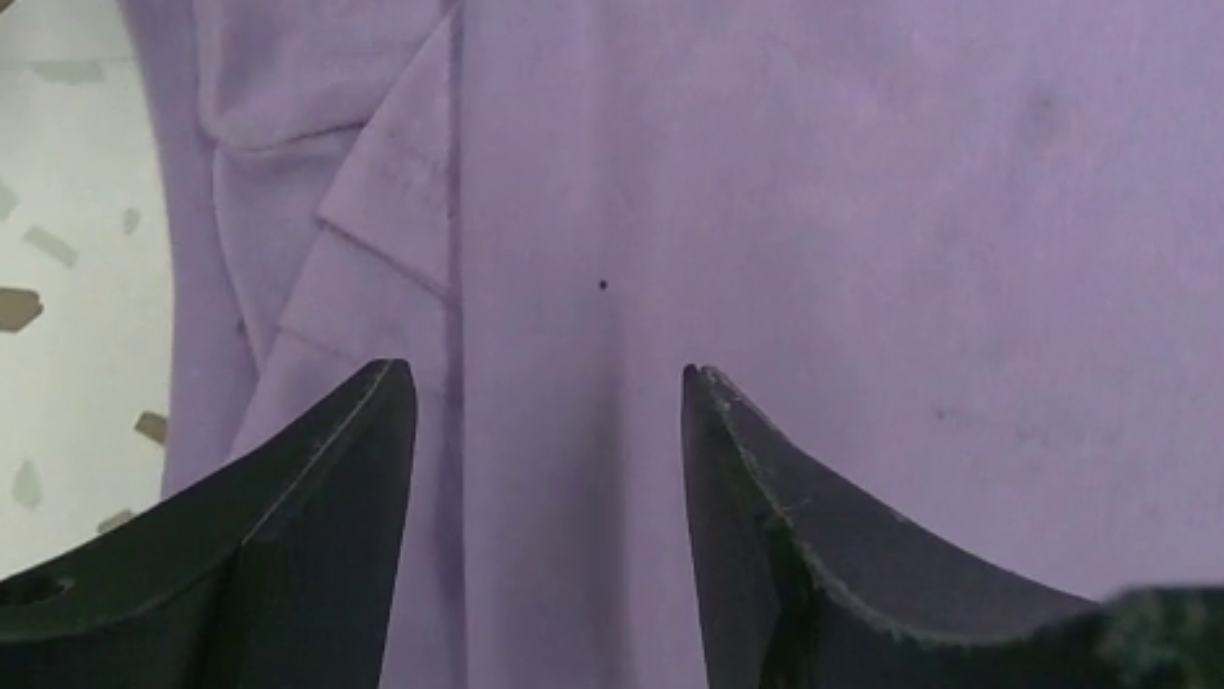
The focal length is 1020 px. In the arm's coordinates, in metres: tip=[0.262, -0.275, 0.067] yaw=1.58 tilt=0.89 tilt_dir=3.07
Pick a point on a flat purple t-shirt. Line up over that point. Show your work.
Flat purple t-shirt: at (923, 107)
Spot straight below the gripper: (533, 365)
Error right in the image ≈ 0.074 m
Error up in the image ≈ 0.048 m
Image right, in the arm's axes = (cos(yaw), sin(yaw)) = (cos(1.58), sin(1.58)) = (-0.009, 1.000)
Image up, in the arm's axes = (-sin(yaw), cos(yaw)) = (-1.000, -0.009)
Move = error right × image right + error up × image up = 0.074 × (-0.009, 1.000) + 0.048 × (-1.000, -0.009) = (-0.049, 0.074) m
New position = tip + move = (0.262, -0.275) + (-0.049, 0.074) = (0.213, -0.201) m
Length of the move = √((-0.049)² + 0.074²) = 0.089 m
Already lined up (within 0.02 m)? 0.089 ≥ 0.02, so no
